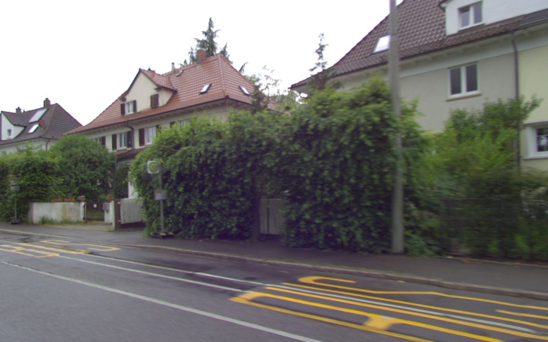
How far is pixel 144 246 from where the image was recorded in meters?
11.6

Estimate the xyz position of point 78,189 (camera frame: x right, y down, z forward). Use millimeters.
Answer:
(-12916, 1190, 25834)

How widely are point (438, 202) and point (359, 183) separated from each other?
6.88 ft

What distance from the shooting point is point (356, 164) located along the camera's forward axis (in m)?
9.39

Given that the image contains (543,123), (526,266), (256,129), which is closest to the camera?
(526,266)

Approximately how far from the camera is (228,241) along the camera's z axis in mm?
12047

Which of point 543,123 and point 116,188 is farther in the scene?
point 116,188

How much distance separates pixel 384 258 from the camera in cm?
908

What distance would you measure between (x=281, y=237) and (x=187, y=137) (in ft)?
14.9

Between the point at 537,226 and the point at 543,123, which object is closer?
the point at 537,226

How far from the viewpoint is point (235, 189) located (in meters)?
11.7

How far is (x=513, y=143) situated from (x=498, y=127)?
104cm

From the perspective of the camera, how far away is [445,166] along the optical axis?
12.7 m

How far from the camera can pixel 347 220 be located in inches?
387

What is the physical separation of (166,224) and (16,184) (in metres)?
11.9

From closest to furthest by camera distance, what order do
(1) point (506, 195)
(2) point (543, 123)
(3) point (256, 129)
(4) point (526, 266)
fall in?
(4) point (526, 266)
(1) point (506, 195)
(3) point (256, 129)
(2) point (543, 123)

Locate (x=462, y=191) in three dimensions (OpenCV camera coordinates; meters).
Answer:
(4.84, 0.52, 11.22)

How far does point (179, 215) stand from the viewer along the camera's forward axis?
42.9 feet

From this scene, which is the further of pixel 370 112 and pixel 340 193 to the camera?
pixel 340 193

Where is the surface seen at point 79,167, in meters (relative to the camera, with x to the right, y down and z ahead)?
(-13.14, -0.24, 26.46)

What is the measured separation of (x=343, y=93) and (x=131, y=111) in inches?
1048

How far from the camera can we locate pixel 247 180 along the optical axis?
11.3 metres

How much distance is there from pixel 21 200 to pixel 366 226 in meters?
18.3
